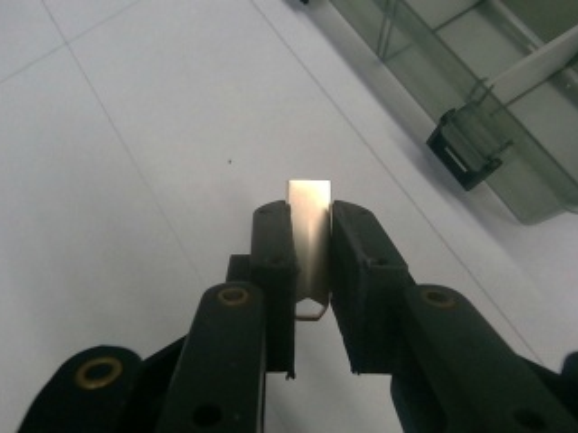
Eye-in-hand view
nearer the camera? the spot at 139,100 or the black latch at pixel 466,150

black latch at pixel 466,150

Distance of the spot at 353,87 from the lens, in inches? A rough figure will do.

7

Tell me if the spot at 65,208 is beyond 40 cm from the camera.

no

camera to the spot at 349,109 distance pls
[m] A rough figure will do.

0.18

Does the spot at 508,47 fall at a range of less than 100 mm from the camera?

no

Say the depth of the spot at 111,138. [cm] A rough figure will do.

18

